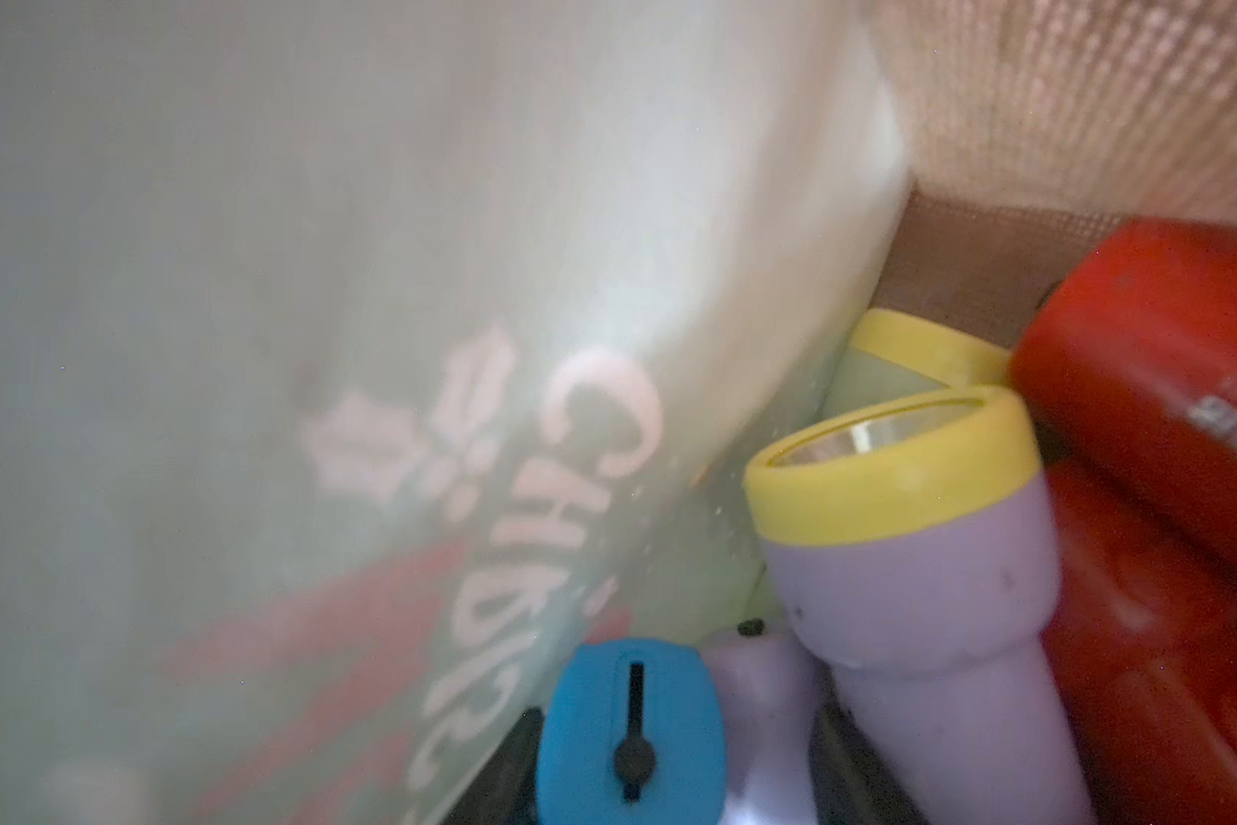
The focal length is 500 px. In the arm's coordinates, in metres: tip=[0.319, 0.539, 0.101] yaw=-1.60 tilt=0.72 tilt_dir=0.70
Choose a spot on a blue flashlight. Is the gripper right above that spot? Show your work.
Blue flashlight: pixel (627, 740)
Where the gripper would land: (684, 736)
Offset right in the picture ≈ 0.000 m
Offset up in the picture ≈ 0.007 m
Picture right, in the arm's axes = (cos(yaw), sin(yaw)) = (cos(-1.60), sin(-1.60)) = (-0.029, -1.000)
Picture up, in the arm's axes = (-sin(yaw), cos(yaw)) = (1.000, -0.029)
Move = offset right · picture right + offset up · picture up = 0.000 · (-0.029, -1.000) + 0.007 · (1.000, -0.029) = (0.007, 0.000) m
Target = tip + move = (0.319, 0.539) + (0.007, 0.000) = (0.326, 0.539) m
Distance to move = √(0.007² + 0.000²) = 0.007 m
Lined up (within 0.02 m)? 0.007 < 0.02, so yes
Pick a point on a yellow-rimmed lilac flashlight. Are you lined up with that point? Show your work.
Yellow-rimmed lilac flashlight: pixel (918, 575)
Where the gripper would land: (684, 736)
Offset right in the picture ≈ 0.041 m
Offset up in the picture ≈ 0.032 m
Picture right, in the arm's axes = (cos(yaw), sin(yaw)) = (cos(-1.60), sin(-1.60)) = (-0.029, -1.000)
Picture up, in the arm's axes = (-sin(yaw), cos(yaw)) = (1.000, -0.029)
Move = offset right · picture right + offset up · picture up = 0.041 · (-0.029, -1.000) + 0.032 · (1.000, -0.029) = (0.031, -0.042) m
Target = tip + move = (0.319, 0.539) + (0.031, -0.042) = (0.350, 0.497) m
Distance to move = √(0.031² + (-0.042)²) = 0.052 m
Lined up (within 0.02 m)? 0.052 ≥ 0.02, so no
